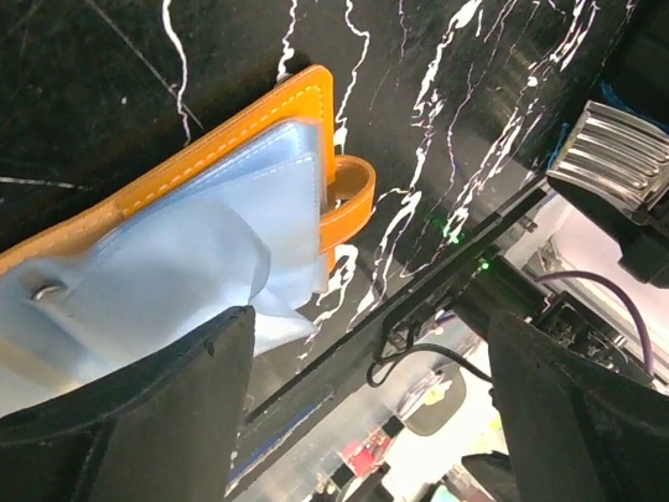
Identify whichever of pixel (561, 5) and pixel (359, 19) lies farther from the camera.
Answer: Pixel (561, 5)
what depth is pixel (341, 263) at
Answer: ~23.5 cm
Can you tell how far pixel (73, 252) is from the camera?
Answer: ~11.1 cm
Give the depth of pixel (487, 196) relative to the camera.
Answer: ~33.6 cm
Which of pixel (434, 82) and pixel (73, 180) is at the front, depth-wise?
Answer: Pixel (73, 180)
